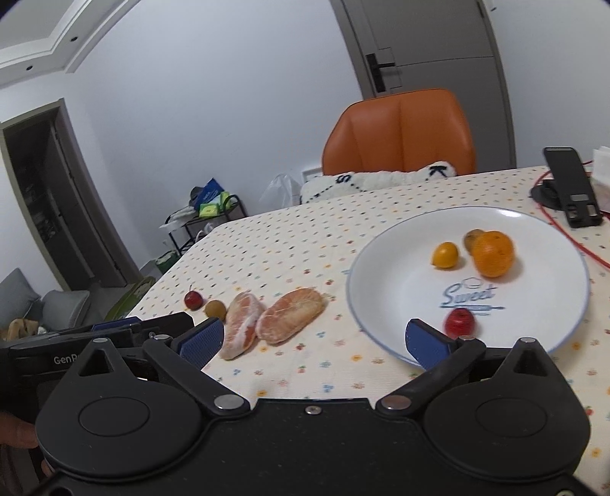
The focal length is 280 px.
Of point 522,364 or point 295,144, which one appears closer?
point 522,364

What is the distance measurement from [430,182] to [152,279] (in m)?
2.614

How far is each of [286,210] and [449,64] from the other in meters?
1.425

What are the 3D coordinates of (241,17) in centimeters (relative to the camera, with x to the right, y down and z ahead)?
(-45.2, -146.7, 128.1)

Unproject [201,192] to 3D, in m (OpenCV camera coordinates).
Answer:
(-0.790, -0.426, 1.867)

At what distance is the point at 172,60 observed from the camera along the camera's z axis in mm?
1496

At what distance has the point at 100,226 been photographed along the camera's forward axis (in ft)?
7.201

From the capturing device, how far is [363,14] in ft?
3.808

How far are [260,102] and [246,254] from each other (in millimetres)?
1508

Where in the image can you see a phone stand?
(572, 187)

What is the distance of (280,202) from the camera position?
1.662 m

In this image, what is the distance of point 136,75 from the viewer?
1.581 metres

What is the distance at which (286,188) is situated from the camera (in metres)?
1.637

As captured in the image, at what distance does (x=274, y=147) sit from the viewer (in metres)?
1.737

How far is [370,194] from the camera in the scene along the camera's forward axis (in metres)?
0.502

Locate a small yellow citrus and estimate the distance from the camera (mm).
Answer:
(444, 254), 248 mm

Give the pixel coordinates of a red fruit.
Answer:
(461, 322)

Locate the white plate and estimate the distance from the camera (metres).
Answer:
(396, 282), 0.259 metres

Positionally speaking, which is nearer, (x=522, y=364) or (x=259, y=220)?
(x=522, y=364)

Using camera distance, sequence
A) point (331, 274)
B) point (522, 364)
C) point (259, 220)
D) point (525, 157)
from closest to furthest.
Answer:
1. point (522, 364)
2. point (331, 274)
3. point (259, 220)
4. point (525, 157)

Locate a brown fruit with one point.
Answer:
(472, 239)

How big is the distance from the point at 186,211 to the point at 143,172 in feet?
2.187
